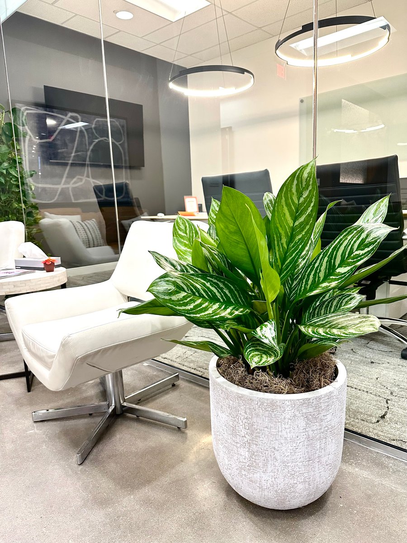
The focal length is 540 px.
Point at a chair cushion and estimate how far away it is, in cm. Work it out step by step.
Location: (64, 327)
Endpoints: (26, 347), (135, 302)
Size in the image = sqrt((135 - 26)^2 + (347 - 302)^2) = 118 px
Actual size: about 42.1 cm
Distance = focal length * actual size / size in the image = 540 * 42.1 / 118 = 192.7 cm
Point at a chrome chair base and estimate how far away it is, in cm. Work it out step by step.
Location: (116, 409)
Endpoints: (35, 421), (174, 385)
Size in the image = sqrt((174 - 35)^2 + (421 - 385)^2) = 144 px
Actual size: about 54.0 cm
Distance = focal length * actual size / size in the image = 540 * 54.0 / 144 = 202.5 cm
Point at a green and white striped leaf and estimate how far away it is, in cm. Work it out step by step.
Location: (294, 219)
Endpoints: (281, 282), (312, 160)
Size in the image = sqrt((312 - 281)^2 + (282 - 160)^2) = 126 px
Actual size: about 32.2 cm
Distance = focal length * actual size / size in the image = 540 * 32.2 / 126 = 138.0 cm
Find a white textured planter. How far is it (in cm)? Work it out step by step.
Location: (277, 440)
Endpoints: (212, 422), (340, 457)
Size in the image = sqrt((340 - 212)^2 + (457 - 422)^2) = 133 px
Actual size: about 36.0 cm
Distance = focal length * actual size / size in the image = 540 * 36.0 / 133 = 146.2 cm
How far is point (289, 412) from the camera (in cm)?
142.9
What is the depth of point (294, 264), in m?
1.41
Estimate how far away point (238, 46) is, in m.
2.19
